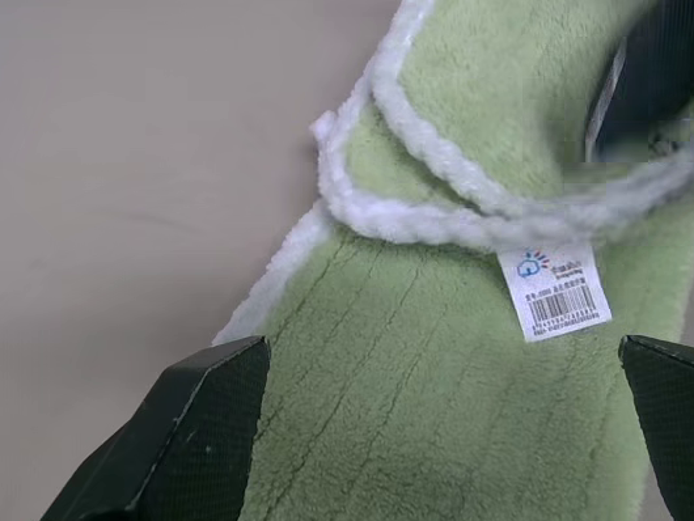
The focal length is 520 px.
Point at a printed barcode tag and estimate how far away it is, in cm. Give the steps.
Location: (554, 289)
Endpoints: (512, 300), (597, 274)
Size in the image = √((597 − 512)² + (300 − 274)²) = 89 px
Real size ≈ 2.4 cm
Depth = focal length × real size / size in the image = 520 × 2.4 / 89 = 14.0 cm
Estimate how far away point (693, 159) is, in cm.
14.7
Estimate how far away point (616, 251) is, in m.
0.148
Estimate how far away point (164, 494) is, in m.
0.060
